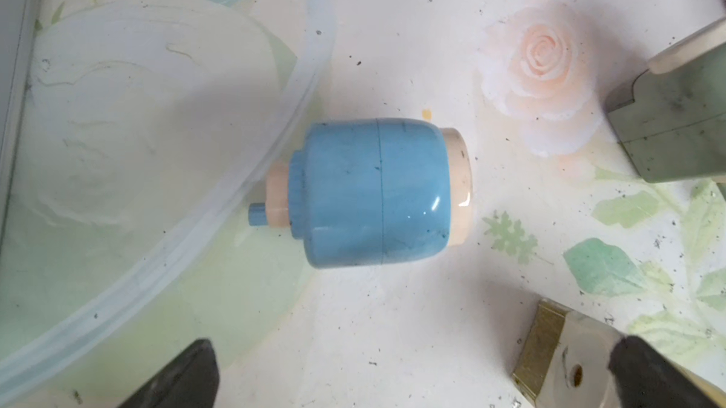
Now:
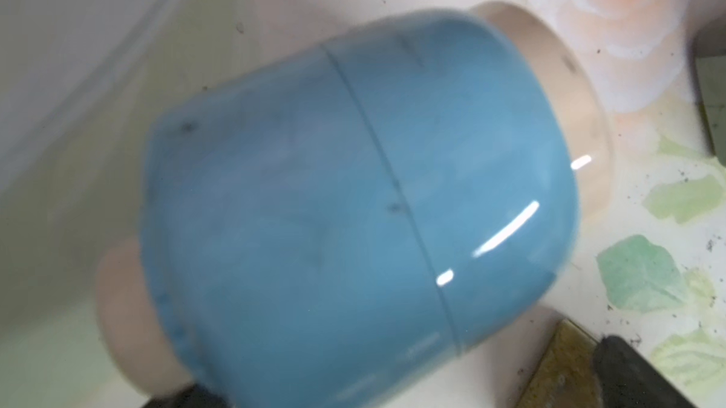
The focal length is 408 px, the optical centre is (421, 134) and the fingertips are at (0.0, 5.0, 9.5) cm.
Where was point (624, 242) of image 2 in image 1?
[582, 243]
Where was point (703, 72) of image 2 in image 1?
[614, 121]
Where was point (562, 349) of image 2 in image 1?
[542, 316]
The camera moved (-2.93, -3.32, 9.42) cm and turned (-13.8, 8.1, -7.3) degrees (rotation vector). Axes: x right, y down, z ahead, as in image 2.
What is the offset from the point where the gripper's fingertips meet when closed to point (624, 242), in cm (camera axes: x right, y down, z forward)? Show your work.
Same point in image 1: (582, 243)
Lens distortion: small
Without the rotation = (582, 243) rotated by (13.8, -8.1, 7.3) degrees = (506, 154)
Disparity in x = 506 − 624 = -118 px
Pixels from centre = 506 − 421 = 85 px
Depth = (focal length × move right − pixels from centre × move ahead) / disparity = (408 × (-2.93) − 85 × 9.42) / (-118) = (-1195.44 − 800.7) / (-118) = -1996.14 / (-118) = 16.9 cm
Right of the camera ≈ 8.4 cm
Down from the camera ≈ 4.2 cm
Offset = (right, down, depth) − fingertips = (8.4, 4.2, 16.9) − (0.0, 5.0, 9.5) = (8.4, -0.8, 7.4) cm
Would the fingertips close on that exact spot? no
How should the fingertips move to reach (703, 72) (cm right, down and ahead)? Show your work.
Same point in image 1: (614, 121)
Lens distortion: small
Without the rotation = (614, 121) rotated by (13.8, -8.1, 7.3) degrees = (558, 44)
Disparity in x = 558 − 703 = -145 px
Pixels from centre = 558 − 421 = 137 px
Depth = (focal length × move right − pixels from centre × move ahead) / disparity = (408 × (-2.93) − 137 × 9.42) / (-145) = (-1195.44 − 1290.54) / (-145) = -2485.98 / (-145) = 17.1 cm
Right of the camera ≈ 11.8 cm
Down from the camera ≈ -2.4 cm
Offset = (right, down, depth) − fingertips = (11.8, -2.4, 17.1) − (0.0, 5.0, 9.5) = (11.8, -7.4, 7.6) cm
Would the fingertips close on that exact spot? no
